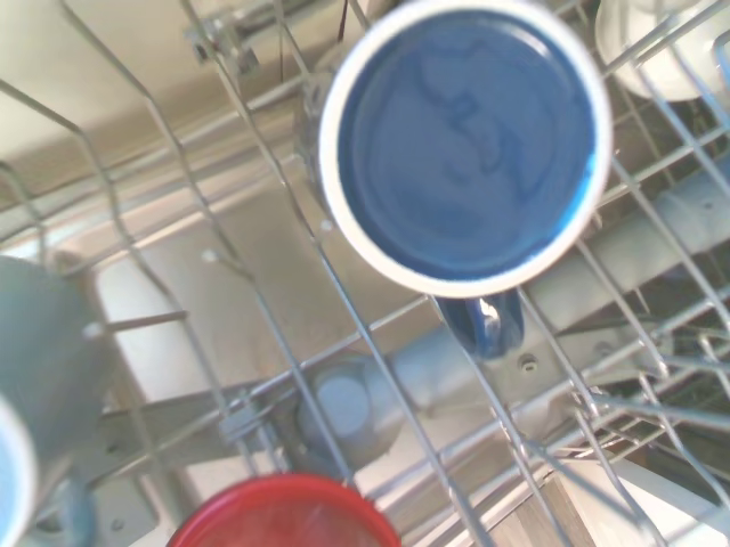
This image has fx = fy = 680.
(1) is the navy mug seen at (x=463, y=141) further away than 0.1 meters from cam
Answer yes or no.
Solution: Yes
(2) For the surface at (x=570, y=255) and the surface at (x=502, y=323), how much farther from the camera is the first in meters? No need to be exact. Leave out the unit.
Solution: 0.06
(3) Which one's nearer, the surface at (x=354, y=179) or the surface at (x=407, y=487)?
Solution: surface at (x=354, y=179)
